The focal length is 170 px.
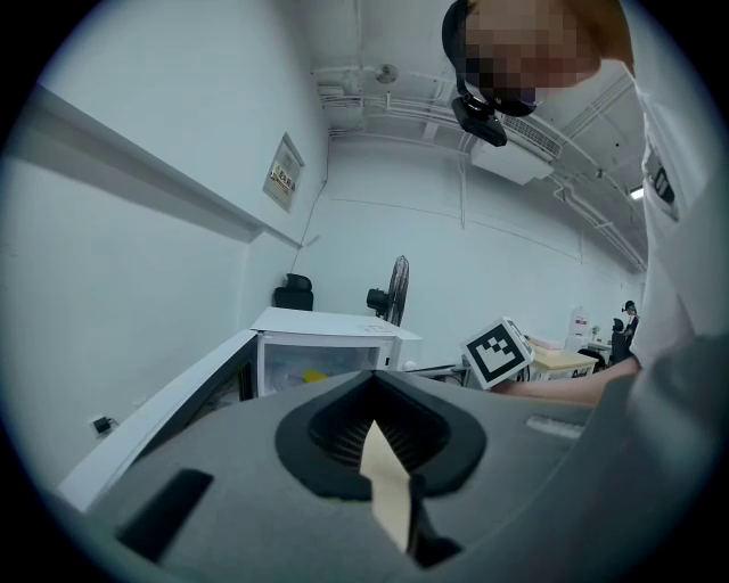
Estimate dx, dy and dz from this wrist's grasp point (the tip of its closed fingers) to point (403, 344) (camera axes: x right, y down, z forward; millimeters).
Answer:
(84, 92, 320)

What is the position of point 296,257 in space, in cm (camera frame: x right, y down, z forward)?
(-78.1, -33.6, 177.3)

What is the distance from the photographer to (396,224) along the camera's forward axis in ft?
6.112

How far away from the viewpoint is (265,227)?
3.791 ft

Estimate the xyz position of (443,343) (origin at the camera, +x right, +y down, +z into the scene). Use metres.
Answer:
(0.872, 0.636, 1.853)

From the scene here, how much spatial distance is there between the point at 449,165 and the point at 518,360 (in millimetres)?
2542

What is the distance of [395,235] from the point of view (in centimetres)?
186.3

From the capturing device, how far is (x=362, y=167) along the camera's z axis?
1.862 meters

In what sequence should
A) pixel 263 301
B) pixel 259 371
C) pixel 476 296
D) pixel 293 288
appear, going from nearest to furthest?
1. pixel 259 371
2. pixel 263 301
3. pixel 293 288
4. pixel 476 296

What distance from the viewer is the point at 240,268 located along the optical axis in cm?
110.3

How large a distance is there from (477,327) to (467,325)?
0.151 m

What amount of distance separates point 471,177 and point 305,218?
2146 mm

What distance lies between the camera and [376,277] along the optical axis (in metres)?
1.865

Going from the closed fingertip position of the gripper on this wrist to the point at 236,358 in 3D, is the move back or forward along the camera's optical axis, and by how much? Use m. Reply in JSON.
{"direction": "forward", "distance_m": 0.091}

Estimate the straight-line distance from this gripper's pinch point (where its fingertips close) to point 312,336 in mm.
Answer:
287

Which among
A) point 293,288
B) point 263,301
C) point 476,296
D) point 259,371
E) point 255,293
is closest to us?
point 259,371

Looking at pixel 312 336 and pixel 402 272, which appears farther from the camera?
pixel 402 272

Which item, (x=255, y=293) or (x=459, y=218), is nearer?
(x=255, y=293)

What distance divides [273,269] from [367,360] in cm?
128.7

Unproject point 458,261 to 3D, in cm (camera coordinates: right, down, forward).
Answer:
(104.2, -31.9, 184.9)

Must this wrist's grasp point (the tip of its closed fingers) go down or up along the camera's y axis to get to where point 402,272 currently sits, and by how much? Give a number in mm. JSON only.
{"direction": "up", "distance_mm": 180}

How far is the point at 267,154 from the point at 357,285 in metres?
1.432

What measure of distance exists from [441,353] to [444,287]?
775 millimetres

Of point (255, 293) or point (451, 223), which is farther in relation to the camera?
point (451, 223)

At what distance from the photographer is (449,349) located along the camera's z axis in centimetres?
185.3

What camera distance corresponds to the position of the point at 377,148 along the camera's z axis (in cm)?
184.3

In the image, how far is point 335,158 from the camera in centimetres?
186.5
